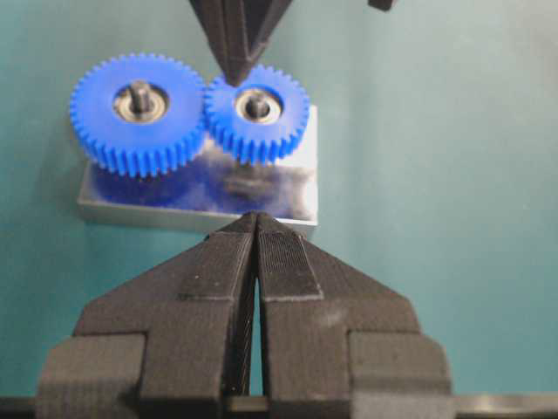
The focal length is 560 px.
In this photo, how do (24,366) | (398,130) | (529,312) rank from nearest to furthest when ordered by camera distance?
(24,366) < (529,312) < (398,130)

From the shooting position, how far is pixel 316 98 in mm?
415

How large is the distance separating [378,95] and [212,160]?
0.498 feet

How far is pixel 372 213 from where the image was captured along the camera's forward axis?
36.4 centimetres

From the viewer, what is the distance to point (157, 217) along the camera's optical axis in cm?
33.2

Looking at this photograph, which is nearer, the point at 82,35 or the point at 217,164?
the point at 217,164

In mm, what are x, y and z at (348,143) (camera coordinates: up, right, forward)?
(45, 56, 394)

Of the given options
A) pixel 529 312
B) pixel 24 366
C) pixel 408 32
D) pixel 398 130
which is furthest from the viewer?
pixel 408 32

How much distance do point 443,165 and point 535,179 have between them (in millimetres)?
67

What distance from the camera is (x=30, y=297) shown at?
311mm

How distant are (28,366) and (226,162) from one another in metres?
0.16

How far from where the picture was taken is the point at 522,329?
33.0cm

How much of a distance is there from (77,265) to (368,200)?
0.19 meters

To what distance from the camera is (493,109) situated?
427 mm

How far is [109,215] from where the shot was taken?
331 millimetres

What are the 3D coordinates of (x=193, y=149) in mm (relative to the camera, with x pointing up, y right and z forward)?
(32, -42, 310)

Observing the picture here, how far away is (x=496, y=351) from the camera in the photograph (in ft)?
1.05

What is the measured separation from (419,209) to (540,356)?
0.374 feet

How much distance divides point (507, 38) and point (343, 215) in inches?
9.65

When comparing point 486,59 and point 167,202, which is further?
point 486,59

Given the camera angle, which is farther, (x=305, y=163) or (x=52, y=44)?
(x=52, y=44)

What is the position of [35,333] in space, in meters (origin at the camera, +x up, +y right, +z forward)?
(-0.069, -0.127, 0.301)

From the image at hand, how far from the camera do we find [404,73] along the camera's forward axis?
1.442 feet
